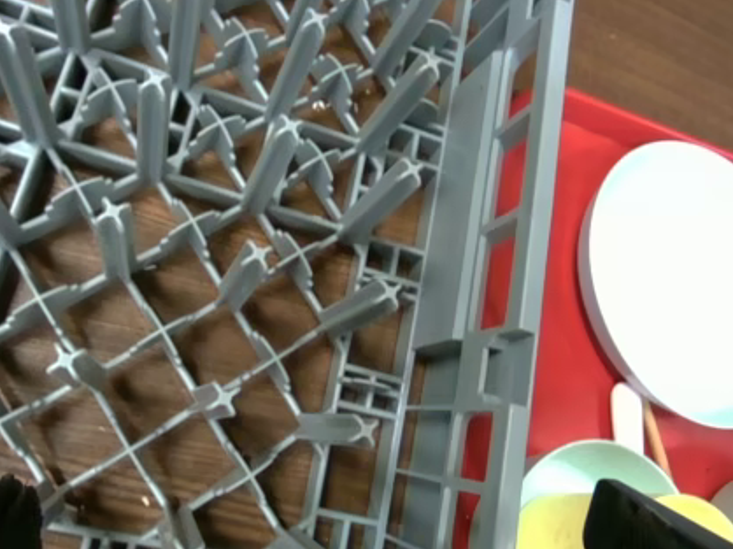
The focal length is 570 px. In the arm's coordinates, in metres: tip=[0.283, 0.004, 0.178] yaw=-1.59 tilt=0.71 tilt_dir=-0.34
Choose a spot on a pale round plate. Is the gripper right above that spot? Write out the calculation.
Pale round plate: at (695, 288)
Spot straight below the gripper: (205, 457)
Offset right in the picture: about 0.314 m
Offset up in the picture: about 0.107 m
Picture right, in the arm's axes = (cos(yaw), sin(yaw)) = (cos(-1.59), sin(-1.59)) = (-0.019, -1.000)
Picture up, in the arm's axes = (-sin(yaw), cos(yaw)) = (1.000, -0.019)
Move = offset right * picture right + offset up * picture up = 0.314 * (-0.019, -1.000) + 0.107 * (1.000, -0.019) = (0.101, -0.316) m
Goal = tip + move = (0.283, 0.004) + (0.101, -0.316) = (0.384, -0.312) m
Length of the move = sqrt(0.101^2 + (-0.316)^2) = 0.332 m
Lined up (within 0.02 m)? 0.332 >= 0.02, so no
